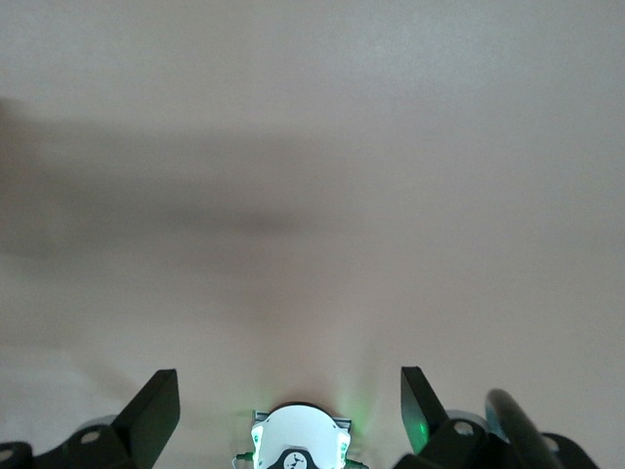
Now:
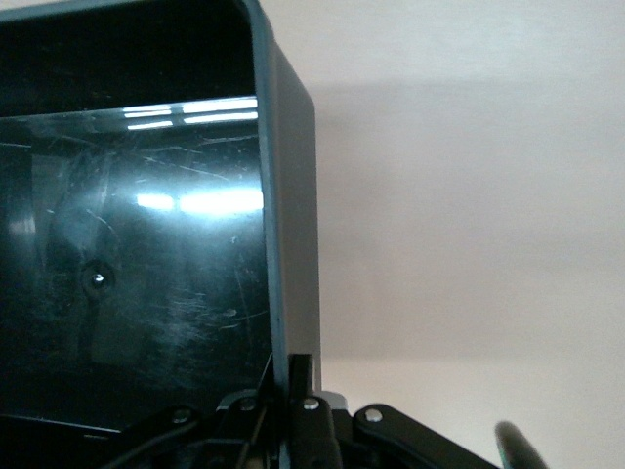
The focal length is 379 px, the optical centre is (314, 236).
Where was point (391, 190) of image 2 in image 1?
[251, 141]
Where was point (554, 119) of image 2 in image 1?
[342, 100]
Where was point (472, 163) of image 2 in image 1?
[298, 126]
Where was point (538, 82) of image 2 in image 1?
[330, 78]
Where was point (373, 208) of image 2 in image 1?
[242, 153]
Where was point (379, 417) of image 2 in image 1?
on the gripper
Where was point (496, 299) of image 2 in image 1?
[324, 215]
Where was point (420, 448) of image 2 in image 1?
on the gripper
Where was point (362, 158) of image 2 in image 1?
[233, 121]
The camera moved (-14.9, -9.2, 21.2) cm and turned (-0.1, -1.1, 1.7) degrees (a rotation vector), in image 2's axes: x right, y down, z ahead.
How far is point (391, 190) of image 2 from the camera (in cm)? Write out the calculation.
Same point in image 1: (251, 141)
Lens distortion: small
Without the rotation = (251, 141) rotated by (0.1, 1.1, -1.7) degrees = (256, 142)
Disparity in x = 256 − 391 = -135 px
Pixels from centre = 256 − 314 = -58 px
Depth = (focal length × move right − pixels from centre × move ahead) ÷ disparity = (379 × (-14.9) − (-58) × 21.2) ÷ (-135) = (-5647.1 − (-1229.6)) ÷ (-135) = -4417.5 ÷ (-135) = 32.7 cm
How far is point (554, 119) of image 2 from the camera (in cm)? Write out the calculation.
Same point in image 1: (342, 100)
Lens distortion: small
Without the rotation = (342, 100) rotated by (0.1, 1.1, -1.7) degrees = (345, 98)
Disparity in x = 345 − 554 = -209 px
Pixels from centre = 345 − 314 = 31 px
Depth = (focal length × move right − pixels from centre × move ahead) ÷ disparity = (379 × (-14.9) − 31 × 21.2) ÷ (-209) = (-5647.1 − 657.2) ÷ (-209) = -6304.3 ÷ (-209) = 30.2 cm
